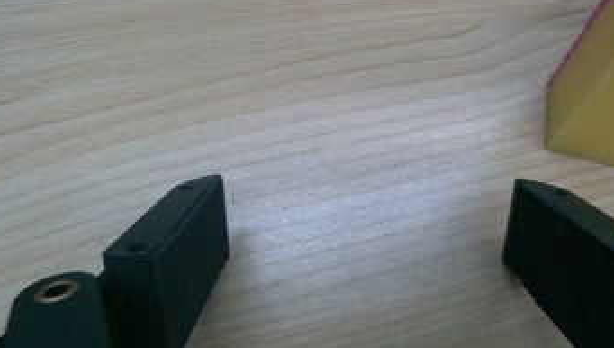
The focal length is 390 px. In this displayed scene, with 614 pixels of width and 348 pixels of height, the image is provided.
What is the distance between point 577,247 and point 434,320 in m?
0.040

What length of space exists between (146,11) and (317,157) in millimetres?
94

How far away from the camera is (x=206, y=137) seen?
12.4cm

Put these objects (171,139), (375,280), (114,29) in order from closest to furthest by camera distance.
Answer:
(375,280)
(171,139)
(114,29)

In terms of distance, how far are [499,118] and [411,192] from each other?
42mm

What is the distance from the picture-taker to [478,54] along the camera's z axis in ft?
0.455

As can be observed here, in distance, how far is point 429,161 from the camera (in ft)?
0.385

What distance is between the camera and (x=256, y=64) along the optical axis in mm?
139

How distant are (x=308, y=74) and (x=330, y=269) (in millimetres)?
69

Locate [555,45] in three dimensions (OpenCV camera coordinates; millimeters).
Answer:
(93, -48, 140)

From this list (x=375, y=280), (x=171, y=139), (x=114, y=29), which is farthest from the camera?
(x=114, y=29)

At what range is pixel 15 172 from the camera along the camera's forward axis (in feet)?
0.395

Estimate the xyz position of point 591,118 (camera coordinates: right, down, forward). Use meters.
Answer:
(0.078, -0.015, 0.102)

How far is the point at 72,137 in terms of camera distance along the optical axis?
12.6cm

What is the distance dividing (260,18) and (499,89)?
9.2 cm

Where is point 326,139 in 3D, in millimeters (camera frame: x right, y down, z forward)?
(6, -11, 123)

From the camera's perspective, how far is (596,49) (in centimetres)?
10.0

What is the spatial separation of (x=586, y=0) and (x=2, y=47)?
0.224 meters

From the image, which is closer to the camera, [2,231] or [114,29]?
[2,231]

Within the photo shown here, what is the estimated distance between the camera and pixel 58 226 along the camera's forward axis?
0.364ft

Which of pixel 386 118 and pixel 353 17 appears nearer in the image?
pixel 386 118

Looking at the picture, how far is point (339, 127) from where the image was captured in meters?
0.125
